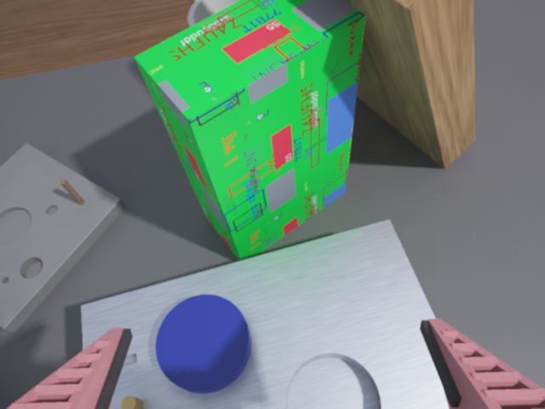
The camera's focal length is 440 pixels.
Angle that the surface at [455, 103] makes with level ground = 90 deg
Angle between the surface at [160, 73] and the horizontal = 0 deg
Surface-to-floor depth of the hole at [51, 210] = 4 mm
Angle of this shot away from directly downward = 30 deg
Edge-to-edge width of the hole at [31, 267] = 18 mm
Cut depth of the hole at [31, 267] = 9 mm
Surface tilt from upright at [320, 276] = 90 deg
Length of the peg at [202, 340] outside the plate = 12 mm
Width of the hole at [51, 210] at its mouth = 10 mm
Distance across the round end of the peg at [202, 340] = 53 mm
